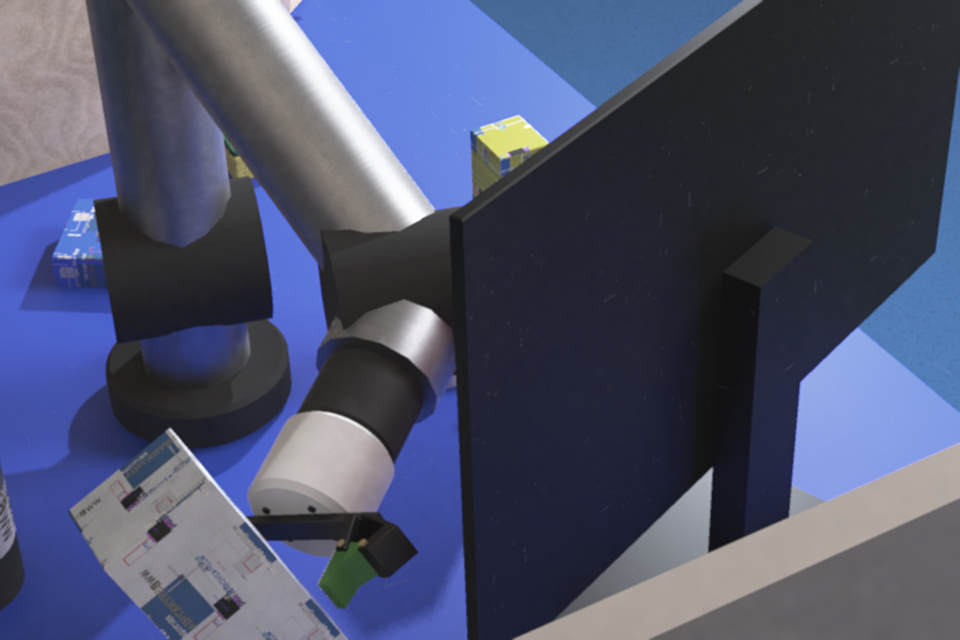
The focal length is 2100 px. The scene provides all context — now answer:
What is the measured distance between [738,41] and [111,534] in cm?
41.2

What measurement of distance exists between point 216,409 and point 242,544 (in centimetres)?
40.9

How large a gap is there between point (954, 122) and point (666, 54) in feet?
1.447

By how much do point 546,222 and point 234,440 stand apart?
0.550 m

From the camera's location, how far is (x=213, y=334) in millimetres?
1476

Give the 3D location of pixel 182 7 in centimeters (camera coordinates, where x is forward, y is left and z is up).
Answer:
(128.9, 18.2, 19.2)

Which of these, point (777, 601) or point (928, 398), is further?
point (928, 398)

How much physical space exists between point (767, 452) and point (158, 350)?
460 mm

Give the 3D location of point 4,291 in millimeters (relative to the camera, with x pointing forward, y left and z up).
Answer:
(1657, 375, 22)

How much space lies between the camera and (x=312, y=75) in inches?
50.51

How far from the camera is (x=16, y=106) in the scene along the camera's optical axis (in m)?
1.743

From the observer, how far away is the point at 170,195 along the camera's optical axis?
1.407m

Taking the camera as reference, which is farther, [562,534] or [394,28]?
[394,28]

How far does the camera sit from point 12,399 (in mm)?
1551

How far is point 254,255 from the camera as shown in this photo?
1.436m

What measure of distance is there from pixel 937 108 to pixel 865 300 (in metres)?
0.132

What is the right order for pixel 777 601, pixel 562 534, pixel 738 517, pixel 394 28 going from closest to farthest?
pixel 777 601 → pixel 562 534 → pixel 738 517 → pixel 394 28

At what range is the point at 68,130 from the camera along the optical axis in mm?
1780

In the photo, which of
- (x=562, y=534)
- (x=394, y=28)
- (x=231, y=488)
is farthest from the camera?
(x=394, y=28)

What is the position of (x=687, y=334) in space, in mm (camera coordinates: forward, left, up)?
(1179, -116, -8)

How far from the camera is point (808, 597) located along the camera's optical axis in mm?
627

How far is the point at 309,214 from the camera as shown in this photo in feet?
4.163
